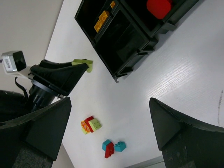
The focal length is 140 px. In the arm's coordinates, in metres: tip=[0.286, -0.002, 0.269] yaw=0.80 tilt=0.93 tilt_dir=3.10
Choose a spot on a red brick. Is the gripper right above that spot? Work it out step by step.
Red brick: pixel (159, 7)
Going straight down, the gripper lands at: (183, 73)
Offset right in the image ≈ -0.051 m
Offset up in the image ≈ 0.146 m
Image right, in the arm's axes = (cos(yaw), sin(yaw)) = (cos(0.80), sin(0.80)) = (0.697, 0.717)
Image up, in the arm's axes = (-sin(yaw), cos(yaw)) = (-0.717, 0.697)
Move = offset right × image right + offset up × image up = -0.051 × (0.697, 0.717) + 0.146 × (-0.717, 0.697) = (-0.140, 0.065) m
New position = tip + move = (0.286, -0.002) + (-0.140, 0.065) = (0.146, 0.063) m
Distance to move = √((-0.140)² + 0.065²) = 0.154 m
Lined up (within 0.02 m)? 0.154 ≥ 0.02, so no
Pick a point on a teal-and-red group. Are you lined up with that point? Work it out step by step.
Teal-and-red group: pixel (113, 147)
Going straight down, the gripper lands at: (183, 73)
Offset right in the image ≈ -0.202 m
Offset up in the image ≈ -0.295 m
Image right, in the arm's axes = (cos(yaw), sin(yaw)) = (cos(0.80), sin(0.80)) = (0.697, 0.717)
Image up, in the arm's axes = (-sin(yaw), cos(yaw)) = (-0.717, 0.697)
Move = offset right × image right + offset up × image up = -0.202 × (0.697, 0.717) + (-0.295) × (-0.717, 0.697) = (0.071, -0.350) m
New position = tip + move = (0.286, -0.002) + (0.071, -0.350) = (0.357, -0.352) m
Distance to move = √(0.071² + (-0.350)²) = 0.357 m
Lined up (within 0.02 m)? 0.357 ≥ 0.02, so no
